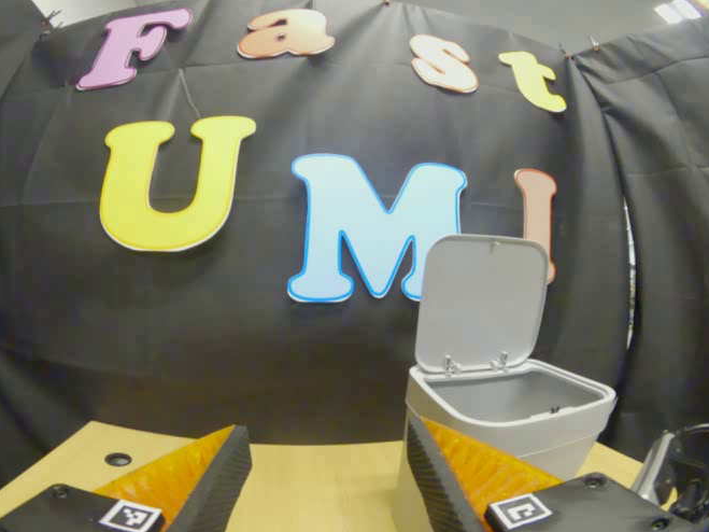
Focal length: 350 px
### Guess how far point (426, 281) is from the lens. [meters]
0.474 meters

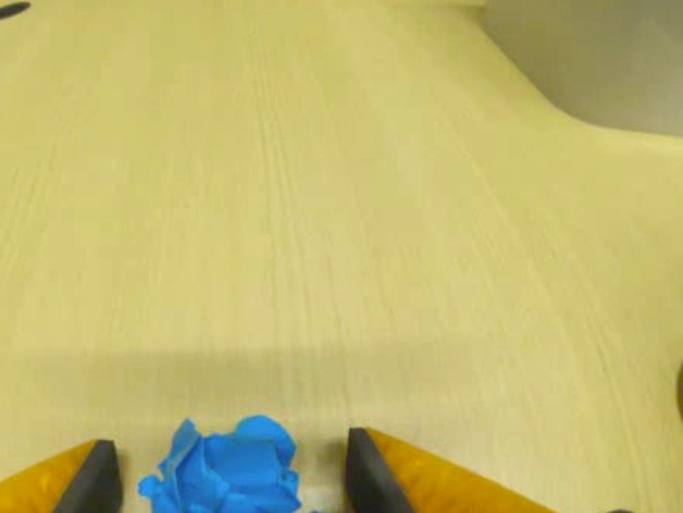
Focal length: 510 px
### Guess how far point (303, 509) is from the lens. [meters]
0.142 meters

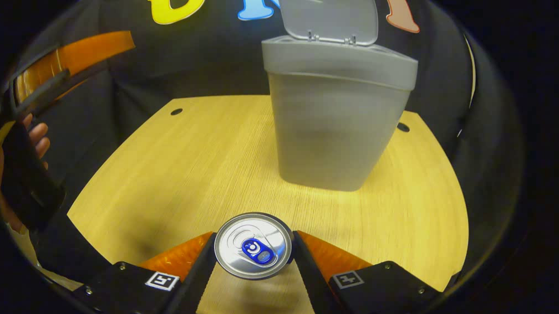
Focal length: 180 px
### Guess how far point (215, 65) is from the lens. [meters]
0.531 meters

